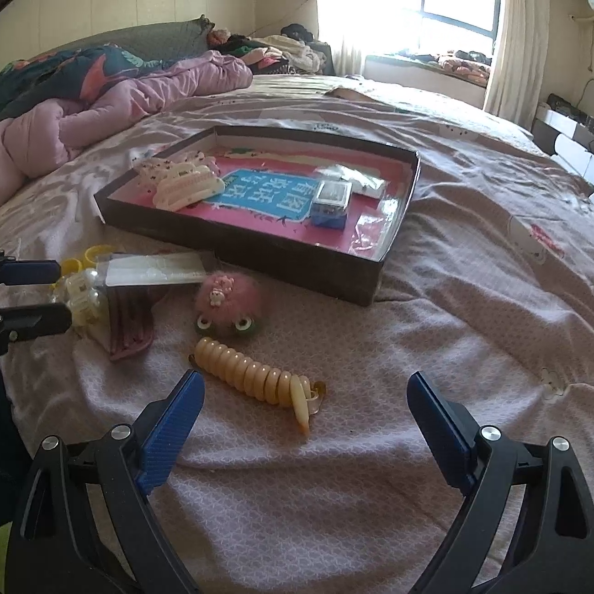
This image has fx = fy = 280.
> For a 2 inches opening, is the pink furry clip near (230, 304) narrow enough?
yes
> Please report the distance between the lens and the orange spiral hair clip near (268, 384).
5.1 inches
